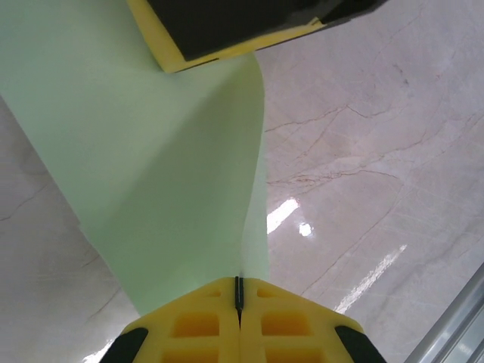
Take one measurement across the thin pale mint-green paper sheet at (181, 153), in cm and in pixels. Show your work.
Actual span ≈ 9.1 cm
Endpoints: (41, 157), (261, 152)
Apparent span = √((261 - 41)² + (157 - 152)²) = 220 px
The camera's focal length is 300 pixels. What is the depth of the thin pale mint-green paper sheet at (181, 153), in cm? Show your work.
Depth = focal length · actual span / apparent span = 300 · 9.1 / 220 = 12.4 cm
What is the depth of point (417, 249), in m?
0.189
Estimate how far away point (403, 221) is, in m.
0.184
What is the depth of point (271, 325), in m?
0.071
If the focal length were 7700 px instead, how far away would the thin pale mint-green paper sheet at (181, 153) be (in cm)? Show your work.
Depth = focal length · actual span / apparent span = 7700 · 9.1 / 220 = 318.5 cm
